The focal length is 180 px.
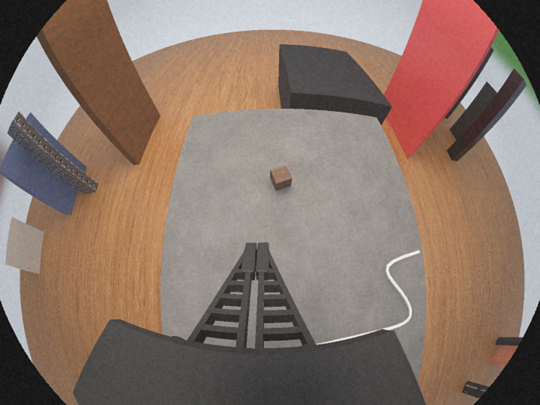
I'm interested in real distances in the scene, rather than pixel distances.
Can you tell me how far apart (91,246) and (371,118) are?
1852 millimetres

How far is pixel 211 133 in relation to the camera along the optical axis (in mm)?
382

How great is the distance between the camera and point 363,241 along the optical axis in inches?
11.19

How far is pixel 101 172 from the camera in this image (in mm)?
1129

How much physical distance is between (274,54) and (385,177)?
2469 mm

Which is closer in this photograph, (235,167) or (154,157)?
(235,167)

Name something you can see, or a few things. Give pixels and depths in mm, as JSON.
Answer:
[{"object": "cube", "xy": [280, 178], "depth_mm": 299}]

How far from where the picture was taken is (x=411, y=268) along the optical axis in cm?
25.8

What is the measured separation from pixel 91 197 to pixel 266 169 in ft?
5.683

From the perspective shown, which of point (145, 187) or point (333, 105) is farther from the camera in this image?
point (145, 187)

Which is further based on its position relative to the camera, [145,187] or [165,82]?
[165,82]

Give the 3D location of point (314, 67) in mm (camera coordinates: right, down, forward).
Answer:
(276, -832, 860)

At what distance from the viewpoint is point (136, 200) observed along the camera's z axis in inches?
39.88

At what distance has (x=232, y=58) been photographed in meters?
1.797

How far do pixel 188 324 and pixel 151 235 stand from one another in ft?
2.989

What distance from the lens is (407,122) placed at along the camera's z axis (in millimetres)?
1051

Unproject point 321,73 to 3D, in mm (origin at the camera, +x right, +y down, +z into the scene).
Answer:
(301, -755, 828)

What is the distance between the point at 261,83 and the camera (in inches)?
58.63
